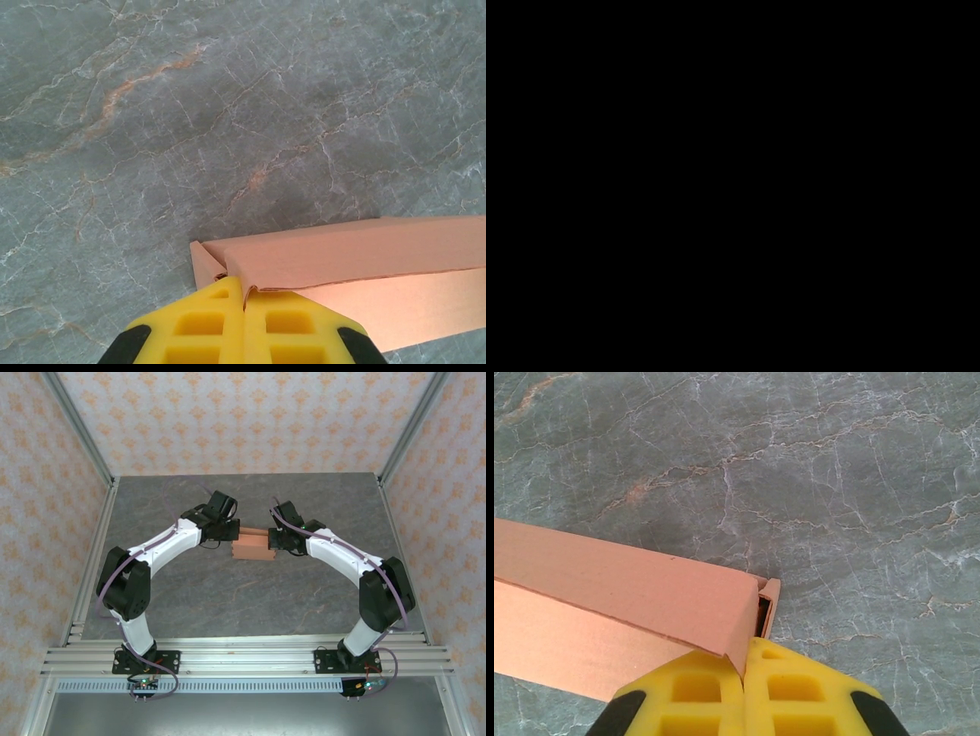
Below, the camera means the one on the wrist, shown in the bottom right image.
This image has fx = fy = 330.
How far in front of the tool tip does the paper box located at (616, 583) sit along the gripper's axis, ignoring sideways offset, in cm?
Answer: 0.6 cm.
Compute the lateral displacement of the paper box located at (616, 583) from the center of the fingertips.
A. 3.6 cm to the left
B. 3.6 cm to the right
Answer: A.
